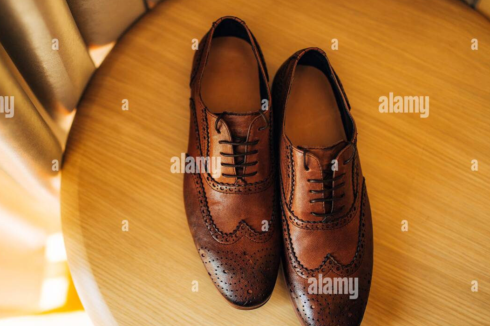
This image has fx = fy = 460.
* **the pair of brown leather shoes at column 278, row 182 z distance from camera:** 0.47m
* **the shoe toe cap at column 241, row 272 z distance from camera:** 0.44m
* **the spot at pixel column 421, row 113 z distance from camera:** 0.50m
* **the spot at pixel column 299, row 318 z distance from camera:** 0.44m
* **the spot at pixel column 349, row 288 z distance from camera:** 0.43m
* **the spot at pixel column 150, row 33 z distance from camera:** 0.53m
